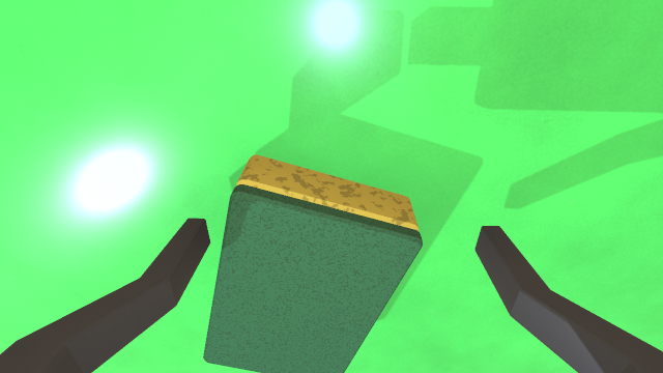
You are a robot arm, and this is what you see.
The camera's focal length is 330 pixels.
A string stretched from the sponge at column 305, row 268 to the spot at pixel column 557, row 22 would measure 10.9 centimetres.
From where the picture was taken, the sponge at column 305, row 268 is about 11.5 centimetres away.
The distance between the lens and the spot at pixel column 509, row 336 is 17.7 centimetres.
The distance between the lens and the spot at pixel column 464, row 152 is 11.9 centimetres.
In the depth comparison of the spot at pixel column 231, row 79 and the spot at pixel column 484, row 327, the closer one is the spot at pixel column 231, row 79.
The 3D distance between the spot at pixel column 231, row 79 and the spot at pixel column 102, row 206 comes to 8.2 centimetres.
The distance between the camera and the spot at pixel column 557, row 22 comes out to 9.6 centimetres.
